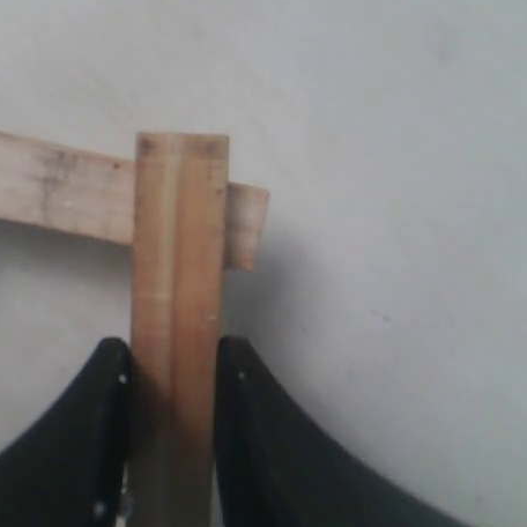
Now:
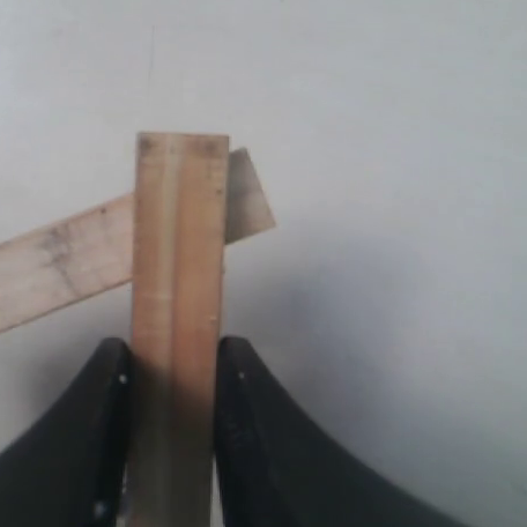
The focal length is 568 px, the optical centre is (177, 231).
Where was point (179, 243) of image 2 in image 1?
moved
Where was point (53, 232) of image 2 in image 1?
moved
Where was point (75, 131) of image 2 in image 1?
out of view
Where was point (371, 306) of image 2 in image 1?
[175, 13]
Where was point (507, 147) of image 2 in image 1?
out of view
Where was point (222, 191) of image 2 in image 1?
moved
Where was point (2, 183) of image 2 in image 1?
out of view
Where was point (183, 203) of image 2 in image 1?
moved
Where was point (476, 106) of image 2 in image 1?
out of view
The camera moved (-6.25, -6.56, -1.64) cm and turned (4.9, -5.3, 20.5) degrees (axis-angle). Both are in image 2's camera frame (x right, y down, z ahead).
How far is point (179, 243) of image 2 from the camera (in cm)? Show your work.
In image 1: it moved, so can't triangulate
Estimated depth ~ 9.8 cm
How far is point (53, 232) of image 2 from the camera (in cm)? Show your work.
In image 1: it moved, so can't triangulate
Estimated depth ~ 10.5 cm
